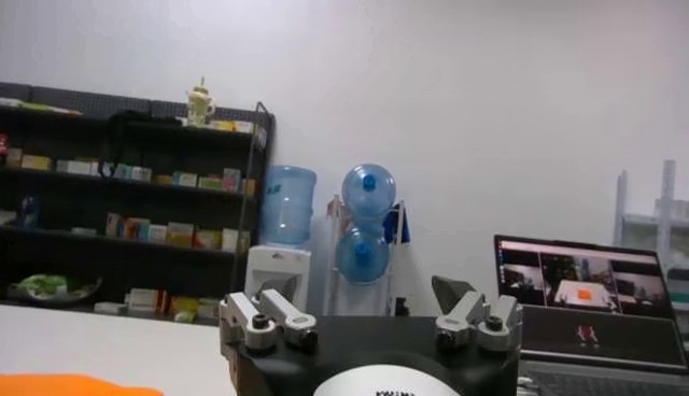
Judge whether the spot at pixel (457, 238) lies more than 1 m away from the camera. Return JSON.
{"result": true}

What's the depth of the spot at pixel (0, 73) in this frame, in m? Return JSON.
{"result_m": 2.15}

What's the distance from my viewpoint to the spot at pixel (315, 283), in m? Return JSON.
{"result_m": 2.08}

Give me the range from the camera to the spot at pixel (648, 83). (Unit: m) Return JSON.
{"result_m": 2.20}

